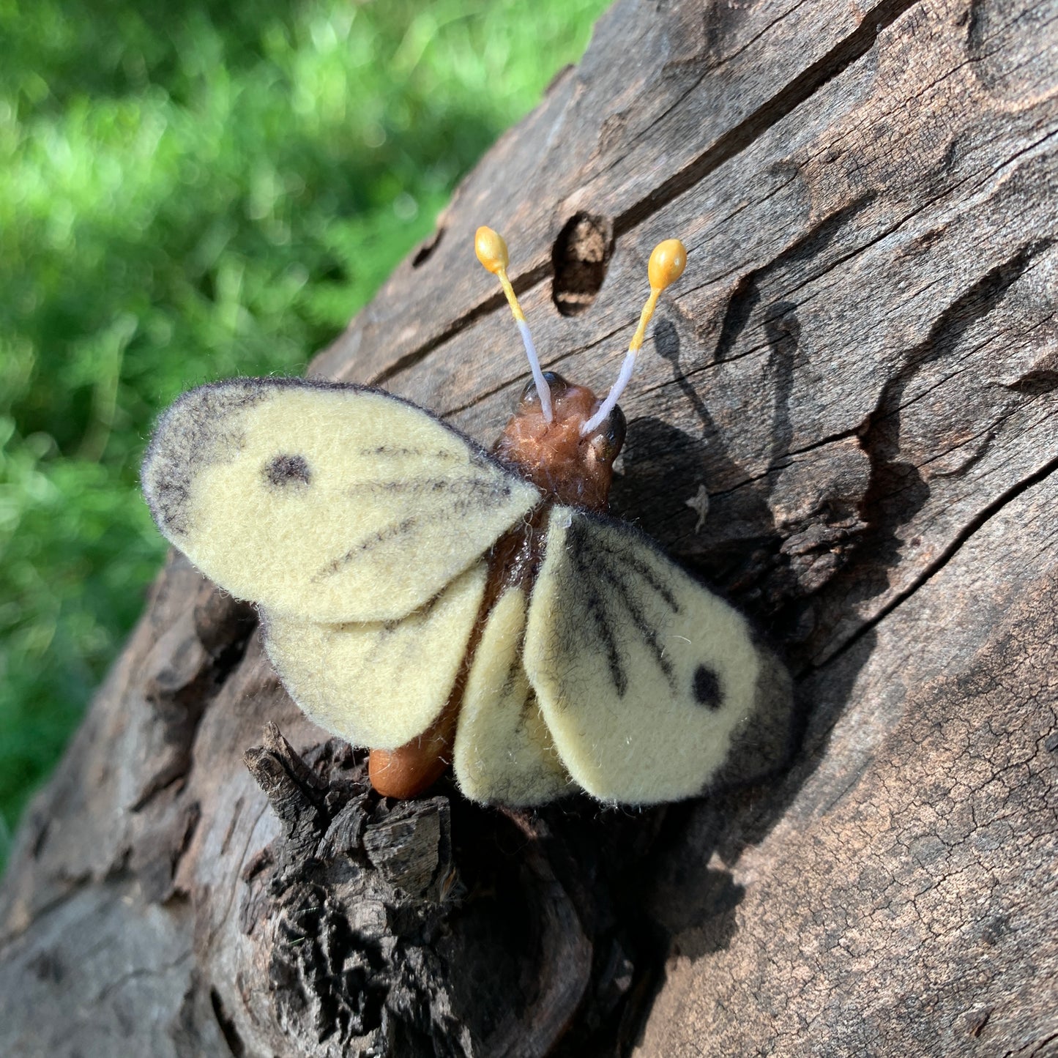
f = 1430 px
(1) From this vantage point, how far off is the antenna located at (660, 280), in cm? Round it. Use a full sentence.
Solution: From where the picture was taken, the antenna located at (660, 280) is about 13 cm away.
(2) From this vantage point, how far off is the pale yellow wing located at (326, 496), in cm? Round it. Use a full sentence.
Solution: From where the picture was taken, the pale yellow wing located at (326, 496) is about 13 cm away.
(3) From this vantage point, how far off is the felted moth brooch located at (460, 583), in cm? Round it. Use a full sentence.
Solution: From where the picture was taken, the felted moth brooch located at (460, 583) is about 13 cm away.
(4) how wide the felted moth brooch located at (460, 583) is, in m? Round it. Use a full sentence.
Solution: In reality, the felted moth brooch located at (460, 583) is 0.06 m wide.
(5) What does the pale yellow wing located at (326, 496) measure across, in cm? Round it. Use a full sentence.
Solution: To fit around the pale yellow wing located at (326, 496), the fingers should spread 2 cm.
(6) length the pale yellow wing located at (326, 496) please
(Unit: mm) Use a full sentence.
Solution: In the real world, the longest dimension of the pale yellow wing located at (326, 496) is about 34 mm.
